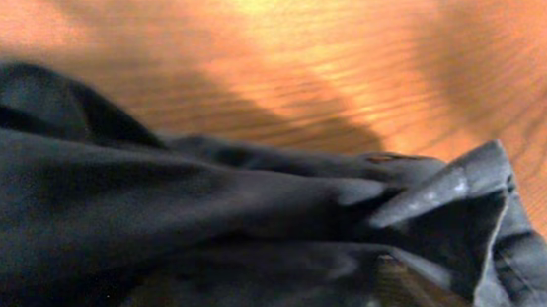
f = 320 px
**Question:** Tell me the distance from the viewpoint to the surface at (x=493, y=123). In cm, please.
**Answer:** 26cm

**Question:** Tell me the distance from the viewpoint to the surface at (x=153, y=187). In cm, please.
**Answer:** 12cm

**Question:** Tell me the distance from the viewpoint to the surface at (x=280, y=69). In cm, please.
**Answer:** 19cm

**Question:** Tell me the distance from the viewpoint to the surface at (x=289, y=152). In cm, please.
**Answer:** 16cm

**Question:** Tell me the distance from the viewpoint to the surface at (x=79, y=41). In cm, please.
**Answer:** 15cm

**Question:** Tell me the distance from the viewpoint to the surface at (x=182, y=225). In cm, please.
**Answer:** 11cm

